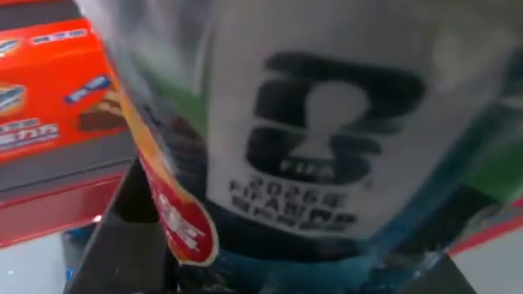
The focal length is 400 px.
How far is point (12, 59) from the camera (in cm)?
26.5
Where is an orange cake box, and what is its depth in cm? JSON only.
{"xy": [22, 81], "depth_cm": 27.1}
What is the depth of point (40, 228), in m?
0.330
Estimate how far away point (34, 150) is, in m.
0.322
